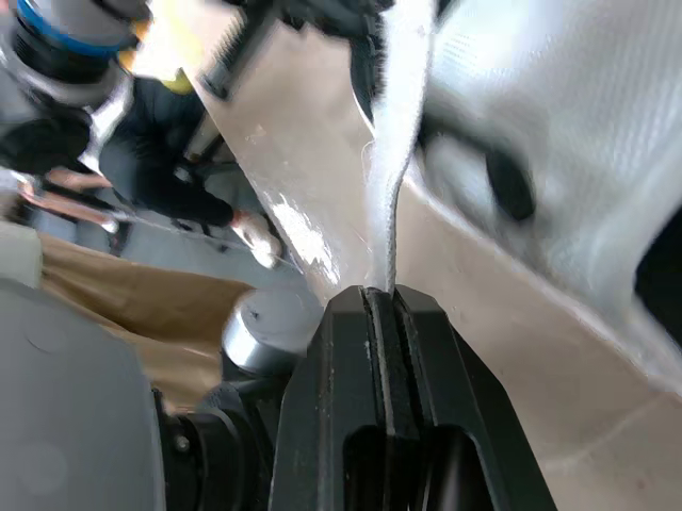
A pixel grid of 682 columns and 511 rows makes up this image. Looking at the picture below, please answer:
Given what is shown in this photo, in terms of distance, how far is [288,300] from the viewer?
1.314ft

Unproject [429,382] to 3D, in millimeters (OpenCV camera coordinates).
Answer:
(13, 18, 60)

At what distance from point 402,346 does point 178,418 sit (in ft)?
0.777

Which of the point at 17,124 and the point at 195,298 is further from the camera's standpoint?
the point at 195,298

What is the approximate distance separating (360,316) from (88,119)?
29.1cm

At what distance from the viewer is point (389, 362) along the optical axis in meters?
0.064

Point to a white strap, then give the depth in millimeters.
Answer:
[386,214], 84 millimeters

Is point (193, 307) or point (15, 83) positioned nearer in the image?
point (15, 83)

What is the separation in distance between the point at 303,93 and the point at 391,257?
181mm

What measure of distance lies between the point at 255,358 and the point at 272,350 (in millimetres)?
16

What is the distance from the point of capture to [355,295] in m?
0.081

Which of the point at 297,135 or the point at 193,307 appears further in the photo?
the point at 193,307

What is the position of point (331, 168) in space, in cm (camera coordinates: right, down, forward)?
(-0.5, -4.8, 21.8)

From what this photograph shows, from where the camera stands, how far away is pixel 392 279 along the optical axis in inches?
3.37

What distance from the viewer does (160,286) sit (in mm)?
831

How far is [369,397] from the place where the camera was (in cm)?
5.9

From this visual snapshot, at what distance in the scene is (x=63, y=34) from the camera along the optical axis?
0.721 ft

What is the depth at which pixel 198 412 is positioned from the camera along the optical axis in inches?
11.11
